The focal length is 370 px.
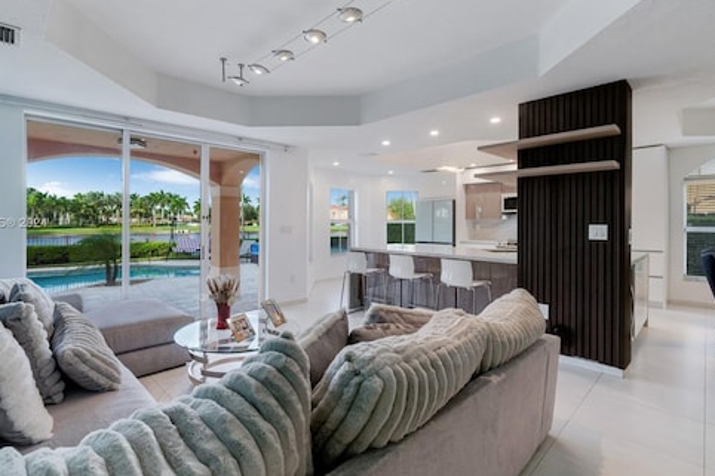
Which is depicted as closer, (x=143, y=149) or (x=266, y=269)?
(x=143, y=149)

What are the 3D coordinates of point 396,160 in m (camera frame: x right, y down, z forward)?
(0.70, -1.46, 6.87)

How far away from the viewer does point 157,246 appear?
14.8ft

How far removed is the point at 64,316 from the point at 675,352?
5290 mm

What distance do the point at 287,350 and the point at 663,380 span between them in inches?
144

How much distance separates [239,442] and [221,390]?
15 centimetres

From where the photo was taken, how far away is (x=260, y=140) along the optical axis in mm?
5164

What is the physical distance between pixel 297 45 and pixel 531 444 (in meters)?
3.28

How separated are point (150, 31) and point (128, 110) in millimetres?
1255

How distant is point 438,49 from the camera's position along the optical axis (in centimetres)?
324

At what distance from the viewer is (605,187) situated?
3313mm

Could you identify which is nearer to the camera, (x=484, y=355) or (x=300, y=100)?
(x=484, y=355)

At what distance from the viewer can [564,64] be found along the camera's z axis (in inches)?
111

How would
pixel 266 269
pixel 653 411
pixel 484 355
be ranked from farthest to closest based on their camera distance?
pixel 266 269, pixel 653 411, pixel 484 355

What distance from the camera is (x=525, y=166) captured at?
379cm

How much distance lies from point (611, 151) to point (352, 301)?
370 cm

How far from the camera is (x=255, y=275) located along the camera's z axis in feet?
18.7

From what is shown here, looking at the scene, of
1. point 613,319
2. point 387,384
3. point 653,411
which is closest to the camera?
point 387,384

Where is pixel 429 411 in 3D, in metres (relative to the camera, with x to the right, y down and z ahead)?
(0.22, 0.55, 1.21)

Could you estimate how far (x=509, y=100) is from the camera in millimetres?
3589

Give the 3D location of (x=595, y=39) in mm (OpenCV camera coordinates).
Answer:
(1527, -1293, 2439)

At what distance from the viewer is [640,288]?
4.23 m

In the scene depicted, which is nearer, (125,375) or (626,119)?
(125,375)
